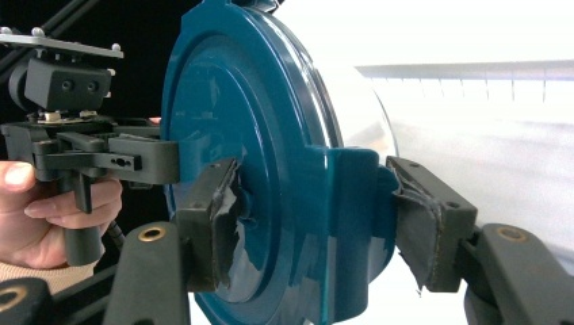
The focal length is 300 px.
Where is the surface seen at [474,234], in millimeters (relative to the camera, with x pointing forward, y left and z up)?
(67, -43, -17)

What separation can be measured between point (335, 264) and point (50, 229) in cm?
24.8

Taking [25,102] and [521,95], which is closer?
[25,102]

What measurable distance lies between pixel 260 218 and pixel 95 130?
0.180 m

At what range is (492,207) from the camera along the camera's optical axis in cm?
27.7

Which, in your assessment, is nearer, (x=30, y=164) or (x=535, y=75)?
(x=30, y=164)

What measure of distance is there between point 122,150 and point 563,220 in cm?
33.6

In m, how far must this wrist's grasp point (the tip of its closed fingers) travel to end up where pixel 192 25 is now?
0.091

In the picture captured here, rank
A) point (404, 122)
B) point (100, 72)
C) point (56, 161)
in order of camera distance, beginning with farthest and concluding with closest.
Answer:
point (404, 122), point (100, 72), point (56, 161)

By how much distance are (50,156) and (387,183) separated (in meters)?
0.169

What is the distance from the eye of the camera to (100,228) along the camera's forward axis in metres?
0.236

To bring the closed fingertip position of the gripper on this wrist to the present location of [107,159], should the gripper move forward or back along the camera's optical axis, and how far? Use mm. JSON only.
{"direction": "forward", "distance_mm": 48}

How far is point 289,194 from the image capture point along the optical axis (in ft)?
0.272

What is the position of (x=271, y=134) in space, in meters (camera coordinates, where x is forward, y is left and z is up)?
(0.087, 0.004, 0.008)

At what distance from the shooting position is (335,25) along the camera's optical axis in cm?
66.0

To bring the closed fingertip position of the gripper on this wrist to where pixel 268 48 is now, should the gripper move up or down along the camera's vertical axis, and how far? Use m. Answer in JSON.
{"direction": "up", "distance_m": 0.040}

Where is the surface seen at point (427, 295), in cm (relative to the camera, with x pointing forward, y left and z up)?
(27.5, -13.2, -12.6)

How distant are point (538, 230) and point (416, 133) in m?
0.166

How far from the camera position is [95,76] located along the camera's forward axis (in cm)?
20.7

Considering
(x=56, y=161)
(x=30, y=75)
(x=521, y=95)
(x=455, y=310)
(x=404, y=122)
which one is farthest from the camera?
(x=404, y=122)

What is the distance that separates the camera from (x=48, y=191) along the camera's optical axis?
0.673ft

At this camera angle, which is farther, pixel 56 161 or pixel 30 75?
pixel 30 75

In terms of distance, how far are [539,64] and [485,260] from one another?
39.1cm

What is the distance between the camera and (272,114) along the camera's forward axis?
8.7 centimetres

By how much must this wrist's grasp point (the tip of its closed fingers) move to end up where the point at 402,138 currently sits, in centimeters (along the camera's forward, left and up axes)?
(26.8, -14.2, 3.7)

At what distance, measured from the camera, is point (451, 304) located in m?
0.261

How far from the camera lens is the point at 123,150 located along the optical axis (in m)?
0.161
